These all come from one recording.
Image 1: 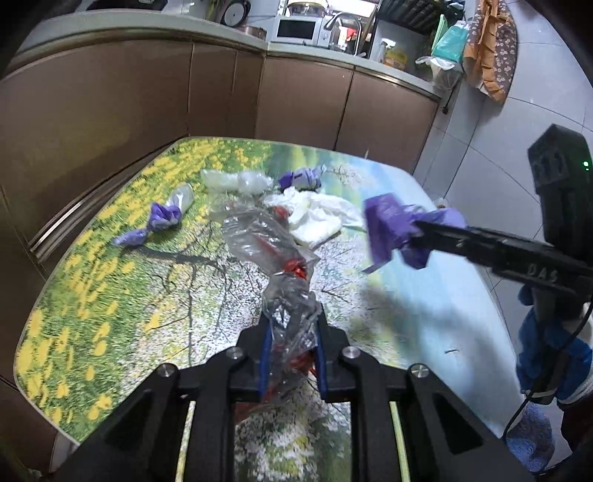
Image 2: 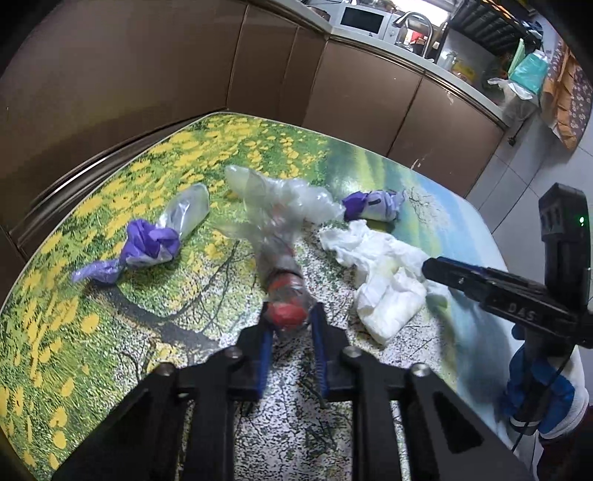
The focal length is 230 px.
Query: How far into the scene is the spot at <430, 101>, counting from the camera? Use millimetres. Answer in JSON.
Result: {"estimate_mm": 690}
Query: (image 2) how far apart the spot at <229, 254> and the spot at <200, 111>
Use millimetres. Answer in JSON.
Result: {"estimate_mm": 452}
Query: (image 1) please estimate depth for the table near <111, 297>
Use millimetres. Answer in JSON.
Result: {"estimate_mm": 161}
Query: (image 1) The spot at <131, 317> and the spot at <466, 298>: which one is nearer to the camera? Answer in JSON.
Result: {"estimate": "spot at <131, 317>"}
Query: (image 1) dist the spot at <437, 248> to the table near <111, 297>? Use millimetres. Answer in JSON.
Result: {"estimate_mm": 274}
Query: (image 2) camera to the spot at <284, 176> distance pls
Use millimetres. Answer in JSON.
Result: {"estimate_mm": 251}
